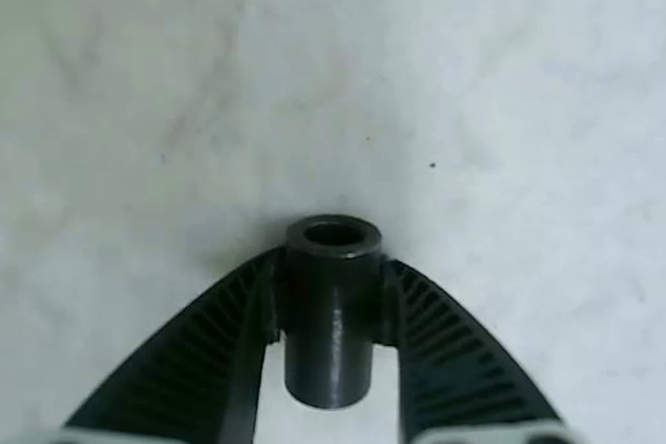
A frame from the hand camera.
In reality, the short black cylindrical sleeve @ x=332, y=338 is two centimetres wide.
At its longest, the short black cylindrical sleeve @ x=332, y=338 measures roughly four centimetres.
The short black cylindrical sleeve @ x=332, y=338 appears at a camera distance of eleven centimetres.
